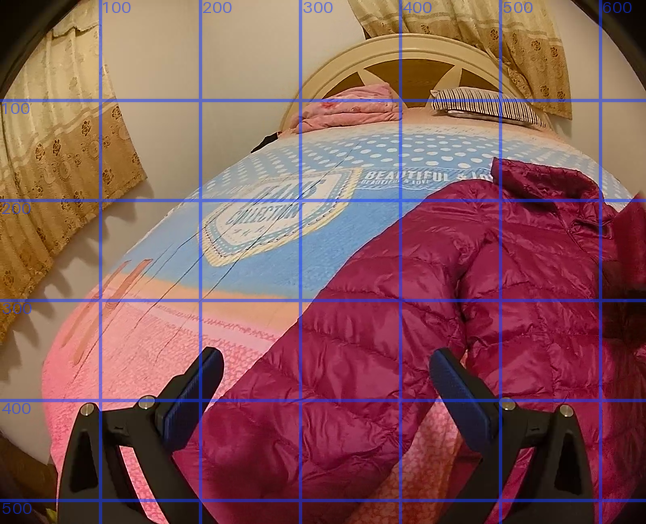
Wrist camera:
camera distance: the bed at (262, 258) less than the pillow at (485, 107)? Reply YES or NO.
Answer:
YES
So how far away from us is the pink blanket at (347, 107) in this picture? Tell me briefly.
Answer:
Its depth is about 39.6 in.
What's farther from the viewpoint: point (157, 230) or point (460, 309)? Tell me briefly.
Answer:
The more distant is point (157, 230).
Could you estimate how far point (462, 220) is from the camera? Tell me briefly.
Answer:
Depth: 9.7 in.
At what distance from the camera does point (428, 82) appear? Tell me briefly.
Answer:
41.9 in, roughly.
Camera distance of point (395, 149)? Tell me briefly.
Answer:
It's about 23.4 in away.
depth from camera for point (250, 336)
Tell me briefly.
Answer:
9.2 in.
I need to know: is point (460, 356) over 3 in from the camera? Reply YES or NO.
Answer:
YES
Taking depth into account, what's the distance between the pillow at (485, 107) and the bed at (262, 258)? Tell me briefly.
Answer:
Approximately 51.6 in.
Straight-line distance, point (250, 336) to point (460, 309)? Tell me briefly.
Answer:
7.7 in or so.
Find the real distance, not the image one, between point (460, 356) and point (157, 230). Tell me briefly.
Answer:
~27.9 in
